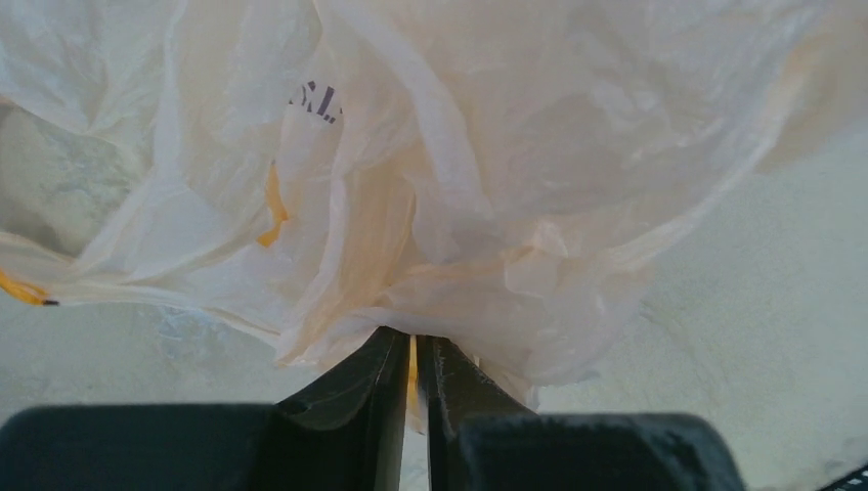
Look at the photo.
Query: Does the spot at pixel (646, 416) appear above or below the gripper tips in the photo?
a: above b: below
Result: b
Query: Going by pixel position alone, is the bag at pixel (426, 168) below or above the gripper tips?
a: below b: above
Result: b
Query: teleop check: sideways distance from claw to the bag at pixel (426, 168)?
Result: Right: 0.1 inches.
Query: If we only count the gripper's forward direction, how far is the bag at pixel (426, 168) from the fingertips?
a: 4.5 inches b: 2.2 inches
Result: b
